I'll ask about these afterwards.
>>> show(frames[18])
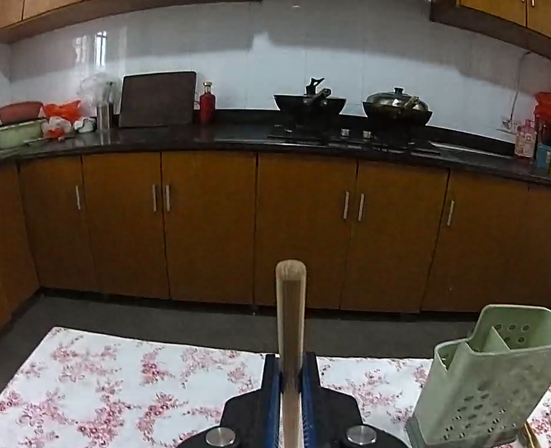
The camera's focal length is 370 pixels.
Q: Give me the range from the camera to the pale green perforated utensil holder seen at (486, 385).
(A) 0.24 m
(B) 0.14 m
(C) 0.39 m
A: A
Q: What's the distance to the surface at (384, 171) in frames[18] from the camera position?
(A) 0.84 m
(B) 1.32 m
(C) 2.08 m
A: B
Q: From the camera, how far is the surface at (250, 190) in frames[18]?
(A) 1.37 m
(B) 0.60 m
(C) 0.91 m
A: A
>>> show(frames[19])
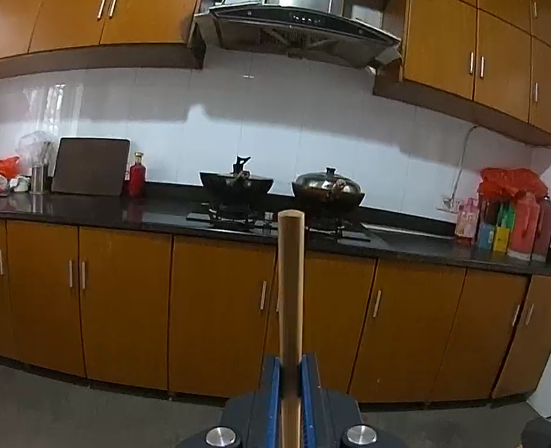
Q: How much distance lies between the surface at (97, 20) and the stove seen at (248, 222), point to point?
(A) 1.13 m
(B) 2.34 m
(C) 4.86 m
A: A
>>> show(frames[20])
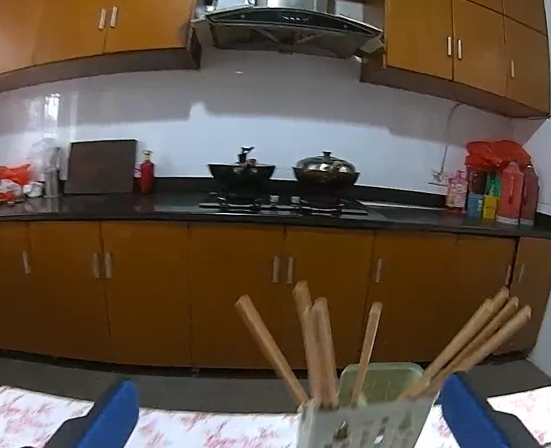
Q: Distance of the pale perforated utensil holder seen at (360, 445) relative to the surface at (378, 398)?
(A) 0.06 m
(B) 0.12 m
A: A
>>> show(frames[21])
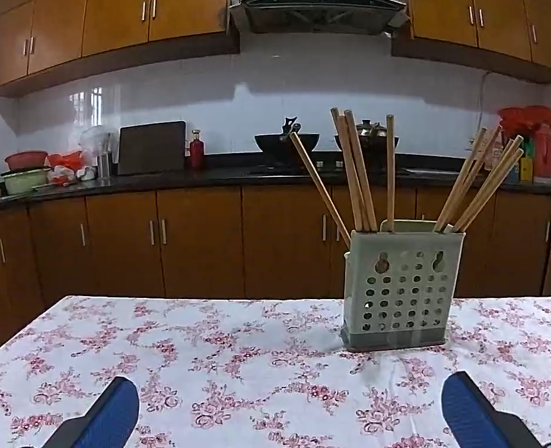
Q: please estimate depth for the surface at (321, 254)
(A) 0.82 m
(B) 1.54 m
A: B
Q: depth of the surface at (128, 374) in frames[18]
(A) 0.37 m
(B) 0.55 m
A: A
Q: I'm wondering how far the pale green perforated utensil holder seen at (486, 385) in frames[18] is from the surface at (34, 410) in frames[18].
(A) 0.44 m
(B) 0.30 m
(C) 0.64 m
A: A
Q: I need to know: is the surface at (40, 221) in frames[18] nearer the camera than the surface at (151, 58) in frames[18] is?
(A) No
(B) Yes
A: B
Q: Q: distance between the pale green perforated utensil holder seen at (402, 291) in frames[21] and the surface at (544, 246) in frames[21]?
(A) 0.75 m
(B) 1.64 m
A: B
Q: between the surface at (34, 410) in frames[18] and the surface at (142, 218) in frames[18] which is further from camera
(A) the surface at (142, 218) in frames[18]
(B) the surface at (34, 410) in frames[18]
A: A
